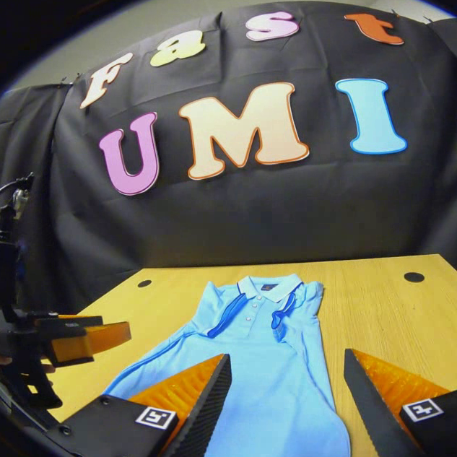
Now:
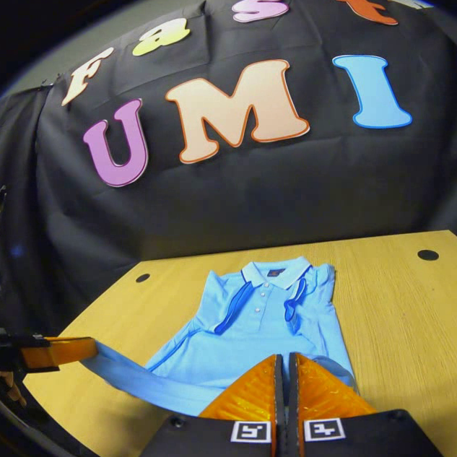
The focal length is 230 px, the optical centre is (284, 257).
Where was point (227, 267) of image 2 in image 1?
[224, 279]
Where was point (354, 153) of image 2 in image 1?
[350, 178]
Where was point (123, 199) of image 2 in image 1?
[132, 208]
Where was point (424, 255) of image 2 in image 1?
[410, 277]
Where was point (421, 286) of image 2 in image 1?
[403, 305]
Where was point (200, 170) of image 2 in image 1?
[206, 187]
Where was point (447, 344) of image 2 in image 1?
[421, 357]
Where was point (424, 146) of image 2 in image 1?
[418, 171]
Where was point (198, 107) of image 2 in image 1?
[208, 126]
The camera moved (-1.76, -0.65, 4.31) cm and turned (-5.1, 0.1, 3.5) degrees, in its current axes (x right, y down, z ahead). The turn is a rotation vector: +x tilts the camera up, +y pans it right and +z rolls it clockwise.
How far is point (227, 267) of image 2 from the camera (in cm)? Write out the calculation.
Match in image 1: (224, 279)
Lens distortion: small
With the camera's turn undone = (224, 279) rotated by (5.1, -0.1, -3.5) degrees = (225, 262)
Disparity in y = 262 - 267 = -5 px, too small to triangulate
Depth ≈ 62.6 cm
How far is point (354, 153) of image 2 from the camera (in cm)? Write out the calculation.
Match in image 1: (350, 178)
Lens distortion: too large to triangulate
Depth ≈ 51.8 cm
